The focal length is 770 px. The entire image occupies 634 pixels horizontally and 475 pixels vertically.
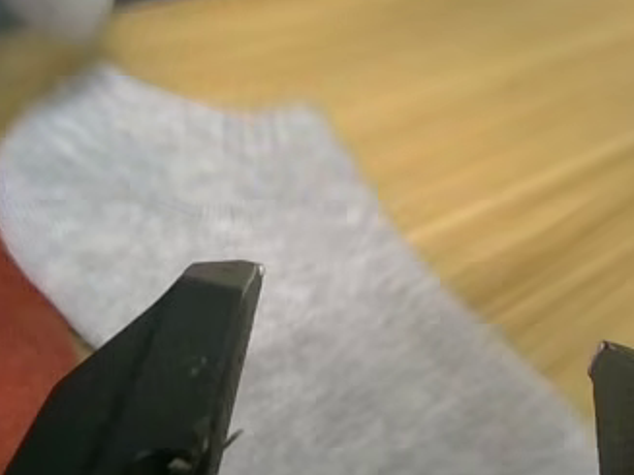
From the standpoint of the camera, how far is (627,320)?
19.9 centimetres

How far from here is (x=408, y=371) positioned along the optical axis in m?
0.168

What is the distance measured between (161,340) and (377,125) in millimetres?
152

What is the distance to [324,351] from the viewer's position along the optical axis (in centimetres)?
16.7

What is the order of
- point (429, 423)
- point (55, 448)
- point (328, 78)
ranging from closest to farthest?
1. point (55, 448)
2. point (429, 423)
3. point (328, 78)

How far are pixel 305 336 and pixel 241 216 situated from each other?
0.035 metres

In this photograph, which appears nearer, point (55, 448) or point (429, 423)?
point (55, 448)

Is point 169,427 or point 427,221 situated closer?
point 169,427

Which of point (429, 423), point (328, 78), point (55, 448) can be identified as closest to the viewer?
point (55, 448)

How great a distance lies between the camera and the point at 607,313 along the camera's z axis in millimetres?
199

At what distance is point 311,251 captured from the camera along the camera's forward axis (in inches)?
7.17

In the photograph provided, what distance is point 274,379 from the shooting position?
0.160m

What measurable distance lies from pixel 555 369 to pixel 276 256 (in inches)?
2.93

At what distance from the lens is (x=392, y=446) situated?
0.515ft

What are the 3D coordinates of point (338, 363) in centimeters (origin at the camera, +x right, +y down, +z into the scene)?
(0.5, 2.7, 16.6)

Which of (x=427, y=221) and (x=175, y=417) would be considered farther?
(x=427, y=221)

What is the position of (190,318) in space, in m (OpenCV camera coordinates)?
(-0.013, 0.009, 0.082)

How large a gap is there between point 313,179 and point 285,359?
0.051 m

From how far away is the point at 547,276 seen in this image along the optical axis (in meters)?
0.203

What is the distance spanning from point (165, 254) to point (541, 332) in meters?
0.095

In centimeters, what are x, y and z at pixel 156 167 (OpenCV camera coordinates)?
(-3.8, -1.6, 18.7)

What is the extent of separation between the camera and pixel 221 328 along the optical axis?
82 mm
